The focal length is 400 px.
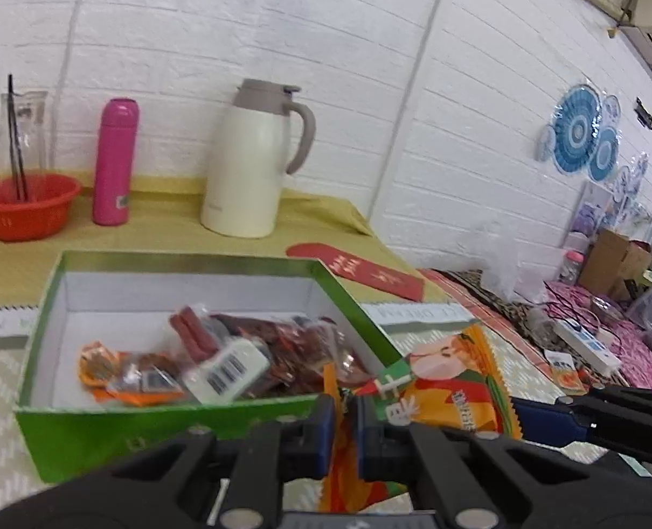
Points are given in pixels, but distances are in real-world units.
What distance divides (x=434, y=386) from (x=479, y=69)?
35.62 inches

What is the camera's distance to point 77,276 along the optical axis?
334 millimetres

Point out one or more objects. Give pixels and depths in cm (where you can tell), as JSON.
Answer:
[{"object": "basket", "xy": [25, 209], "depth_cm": 41.2}, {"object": "envelope", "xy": [359, 271], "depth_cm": 62.2}, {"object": "open box", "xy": [79, 422], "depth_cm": 17.4}, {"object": "glass jar", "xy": [20, 131]}, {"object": "jug", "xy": [251, 163], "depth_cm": 60.5}, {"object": "slim flask", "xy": [114, 163], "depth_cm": 53.5}]

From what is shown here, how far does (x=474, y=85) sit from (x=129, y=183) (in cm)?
76.0

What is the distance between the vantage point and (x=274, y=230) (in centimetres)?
71.5

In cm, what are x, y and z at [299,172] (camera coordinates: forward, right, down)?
(77.2, -5.3, -18.0)

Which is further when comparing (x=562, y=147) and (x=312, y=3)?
(x=562, y=147)

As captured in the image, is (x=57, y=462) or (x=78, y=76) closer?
(x=57, y=462)

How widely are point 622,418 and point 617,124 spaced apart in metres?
1.482

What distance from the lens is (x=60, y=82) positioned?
19.80 inches

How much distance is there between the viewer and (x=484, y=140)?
921 mm

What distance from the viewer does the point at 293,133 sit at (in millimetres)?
710

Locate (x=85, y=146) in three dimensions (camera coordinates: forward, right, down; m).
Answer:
(0.573, -0.408, -0.208)

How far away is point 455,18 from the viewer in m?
0.733

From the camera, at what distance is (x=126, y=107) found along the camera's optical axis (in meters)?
0.514

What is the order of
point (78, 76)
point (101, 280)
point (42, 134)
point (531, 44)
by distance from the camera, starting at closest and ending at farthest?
point (101, 280), point (42, 134), point (78, 76), point (531, 44)

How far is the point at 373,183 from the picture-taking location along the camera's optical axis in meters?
0.855

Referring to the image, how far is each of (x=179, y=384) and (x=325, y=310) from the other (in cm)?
19.6
